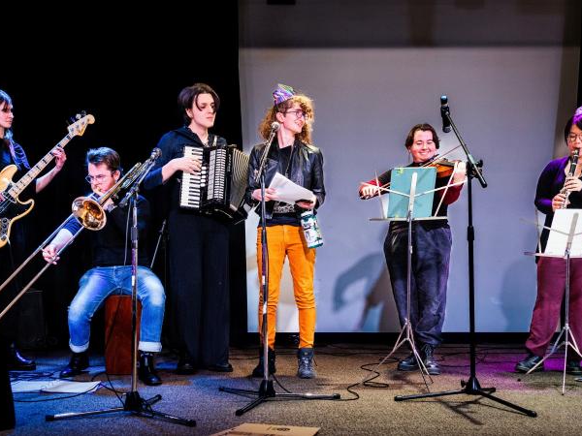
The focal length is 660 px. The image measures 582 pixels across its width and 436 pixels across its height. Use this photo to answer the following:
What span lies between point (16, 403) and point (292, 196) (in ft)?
6.45

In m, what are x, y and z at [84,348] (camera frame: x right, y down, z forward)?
(-1.41, 0.89, 4.47)

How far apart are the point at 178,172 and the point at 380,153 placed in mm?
2203

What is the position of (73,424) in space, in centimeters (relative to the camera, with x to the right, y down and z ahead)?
(-108, 103, 323)

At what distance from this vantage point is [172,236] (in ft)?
15.0

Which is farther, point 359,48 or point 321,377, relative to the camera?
point 359,48

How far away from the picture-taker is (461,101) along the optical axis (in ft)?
19.9

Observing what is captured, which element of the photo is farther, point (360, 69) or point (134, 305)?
point (360, 69)

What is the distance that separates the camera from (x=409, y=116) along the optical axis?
6060 mm

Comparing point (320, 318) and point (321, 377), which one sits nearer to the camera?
point (321, 377)

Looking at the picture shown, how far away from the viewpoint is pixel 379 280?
6.02 m

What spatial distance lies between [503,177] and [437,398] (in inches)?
114

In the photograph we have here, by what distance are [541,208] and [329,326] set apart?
2.19m

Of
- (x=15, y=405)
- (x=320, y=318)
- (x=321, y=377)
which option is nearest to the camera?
(x=15, y=405)

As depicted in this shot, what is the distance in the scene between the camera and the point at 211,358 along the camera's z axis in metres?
4.61

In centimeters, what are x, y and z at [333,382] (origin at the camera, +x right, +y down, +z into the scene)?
(27, 106, 424)

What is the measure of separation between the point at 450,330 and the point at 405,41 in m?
2.68

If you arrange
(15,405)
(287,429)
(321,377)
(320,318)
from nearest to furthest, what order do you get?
(287,429)
(15,405)
(321,377)
(320,318)

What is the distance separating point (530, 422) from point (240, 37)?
4.15 m

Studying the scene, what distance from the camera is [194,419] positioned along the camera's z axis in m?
3.33

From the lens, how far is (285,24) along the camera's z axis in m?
6.02

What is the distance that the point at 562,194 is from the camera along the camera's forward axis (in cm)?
443

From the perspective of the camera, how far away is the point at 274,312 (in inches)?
171
